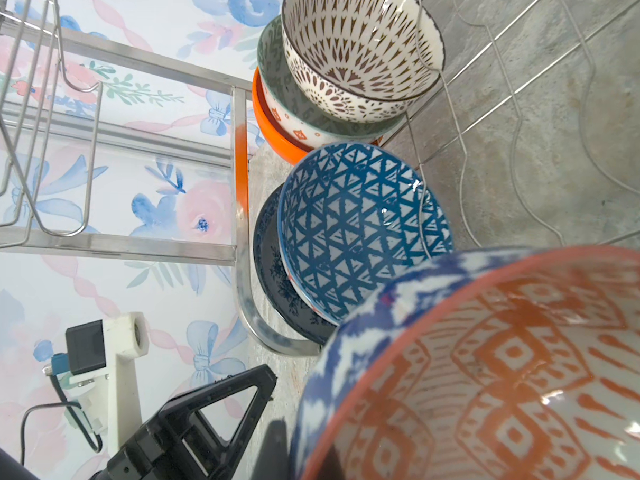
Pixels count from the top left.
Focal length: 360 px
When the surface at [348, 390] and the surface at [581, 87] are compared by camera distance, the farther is the surface at [581, 87].
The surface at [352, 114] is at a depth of 9 inches.
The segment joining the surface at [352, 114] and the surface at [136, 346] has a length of 8 inches.
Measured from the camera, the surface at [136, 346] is 10 inches away.
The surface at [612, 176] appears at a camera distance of 8 inches.
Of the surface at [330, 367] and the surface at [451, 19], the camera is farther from the surface at [451, 19].
